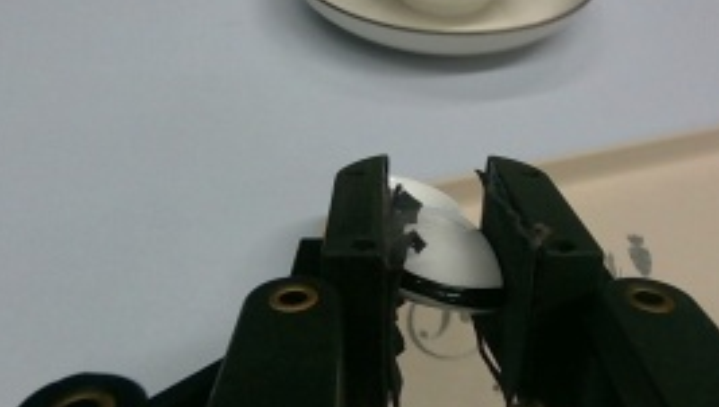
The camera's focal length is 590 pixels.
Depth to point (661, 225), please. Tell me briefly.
From the viewpoint of this photo, point (661, 225) is 234 millimeters away.

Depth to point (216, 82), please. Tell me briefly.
From the viewpoint of this photo, point (216, 82) is 302 millimeters away.

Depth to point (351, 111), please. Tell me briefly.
From the viewpoint of this photo, point (351, 111) is 286 millimeters away.

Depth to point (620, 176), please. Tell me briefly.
From the viewpoint of this photo, point (620, 176) is 252 millimeters away.

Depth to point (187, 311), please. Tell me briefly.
From the viewpoint of this photo, point (187, 311) is 210 millimeters away.

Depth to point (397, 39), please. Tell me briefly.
From the viewpoint of this photo, point (397, 39) is 286 millimeters away.

